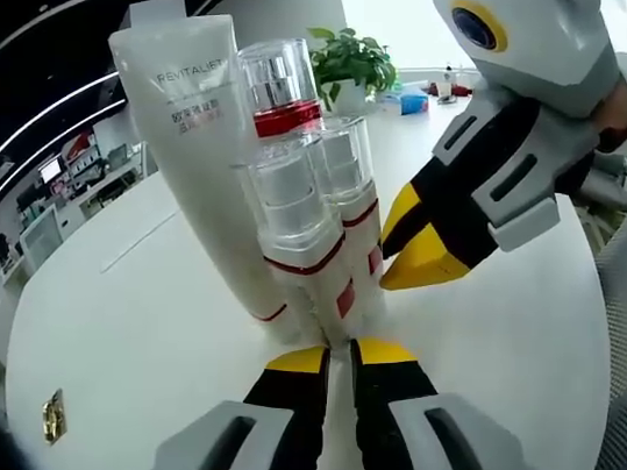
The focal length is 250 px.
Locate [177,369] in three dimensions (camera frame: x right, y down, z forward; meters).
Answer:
(-0.105, 0.102, 0.147)

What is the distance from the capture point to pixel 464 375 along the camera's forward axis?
10.4cm

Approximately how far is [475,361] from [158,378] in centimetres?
22.1

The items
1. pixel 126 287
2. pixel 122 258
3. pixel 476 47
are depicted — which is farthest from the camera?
pixel 122 258

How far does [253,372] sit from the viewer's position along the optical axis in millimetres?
140

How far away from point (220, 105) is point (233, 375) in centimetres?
15.6

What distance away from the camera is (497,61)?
0.199 ft

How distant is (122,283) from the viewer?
0.831ft

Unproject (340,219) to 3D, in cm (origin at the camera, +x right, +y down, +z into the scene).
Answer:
(1.1, -0.6, 9.7)

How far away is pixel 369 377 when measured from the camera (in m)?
0.07

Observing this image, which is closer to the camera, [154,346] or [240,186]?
[240,186]

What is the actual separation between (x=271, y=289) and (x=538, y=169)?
0.13 metres

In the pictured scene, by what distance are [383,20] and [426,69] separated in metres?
0.63

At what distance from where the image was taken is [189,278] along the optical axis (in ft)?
0.77

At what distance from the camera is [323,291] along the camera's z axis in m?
0.09

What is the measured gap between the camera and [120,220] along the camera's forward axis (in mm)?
470

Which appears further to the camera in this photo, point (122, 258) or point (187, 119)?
point (122, 258)

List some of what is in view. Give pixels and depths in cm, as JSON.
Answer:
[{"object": "potted plant", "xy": [350, 64], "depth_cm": 66.2}, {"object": "white Revitalift tube", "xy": [187, 157], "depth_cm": 8.0}]
